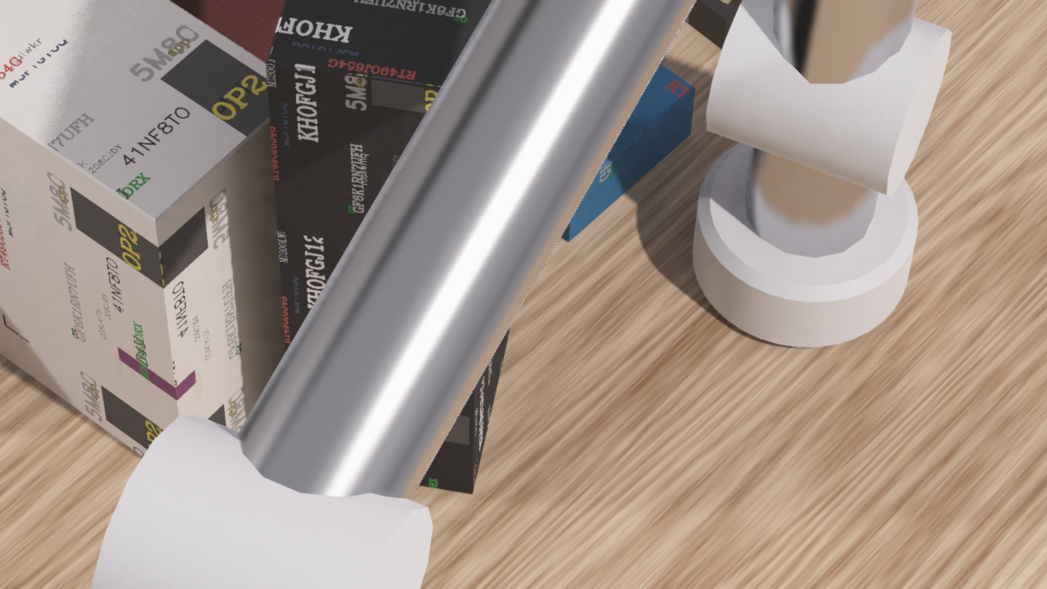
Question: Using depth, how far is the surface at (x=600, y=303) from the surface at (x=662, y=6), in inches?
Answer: 13.0 inches

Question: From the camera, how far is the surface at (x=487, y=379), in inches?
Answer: 40.4 inches

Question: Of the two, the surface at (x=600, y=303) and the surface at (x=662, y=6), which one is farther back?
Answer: the surface at (x=600, y=303)

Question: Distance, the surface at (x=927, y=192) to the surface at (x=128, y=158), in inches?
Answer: 12.9 inches

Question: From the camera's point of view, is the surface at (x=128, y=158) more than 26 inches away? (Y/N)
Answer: Y

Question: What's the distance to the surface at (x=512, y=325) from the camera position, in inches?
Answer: 42.6 inches

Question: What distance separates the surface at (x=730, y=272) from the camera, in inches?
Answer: 41.7 inches

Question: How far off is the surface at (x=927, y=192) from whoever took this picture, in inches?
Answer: 44.2 inches

